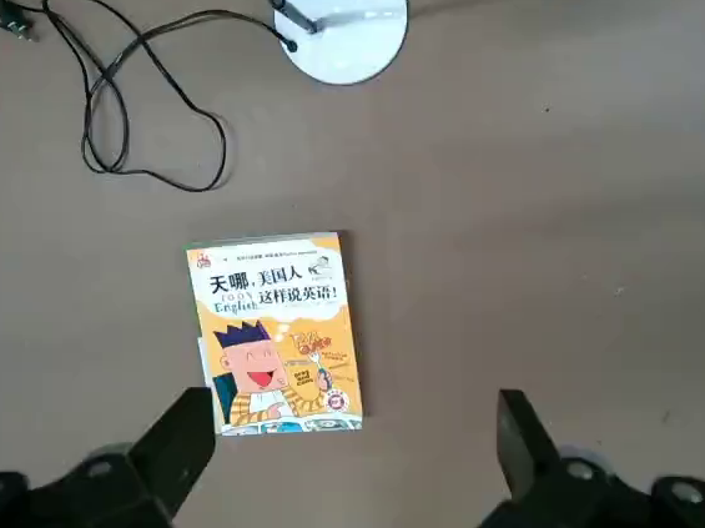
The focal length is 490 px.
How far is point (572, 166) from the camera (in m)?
0.54
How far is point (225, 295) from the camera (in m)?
0.56
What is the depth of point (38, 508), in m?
0.09
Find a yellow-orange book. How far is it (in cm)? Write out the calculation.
Pixel: (272, 301)
Opposite edges: (262, 237), (287, 431)
Span in pixels = sqrt((287 - 262)^2 + (431 - 237)^2) = 196 px
Actual span ≈ 24.2 cm
Depth = focal length * actual span / span in pixels = 490 * 24.2 / 196 = 60.5 cm
